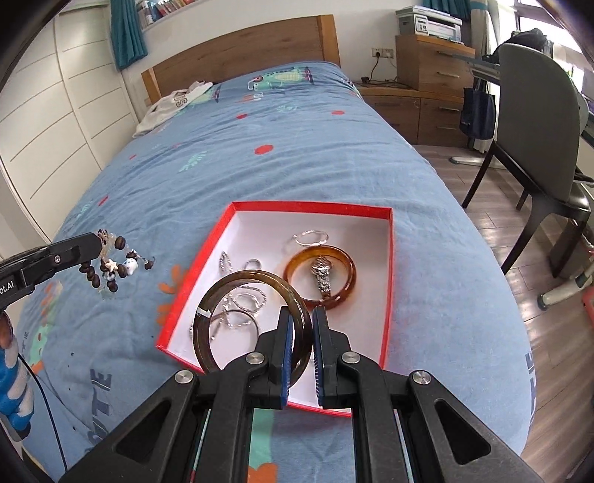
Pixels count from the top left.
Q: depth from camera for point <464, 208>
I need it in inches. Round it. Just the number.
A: 37
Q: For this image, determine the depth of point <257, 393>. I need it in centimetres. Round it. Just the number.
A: 6
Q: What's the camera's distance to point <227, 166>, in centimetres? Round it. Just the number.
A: 46
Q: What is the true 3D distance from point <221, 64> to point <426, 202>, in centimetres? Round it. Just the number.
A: 180
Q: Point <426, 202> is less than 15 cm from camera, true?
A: no
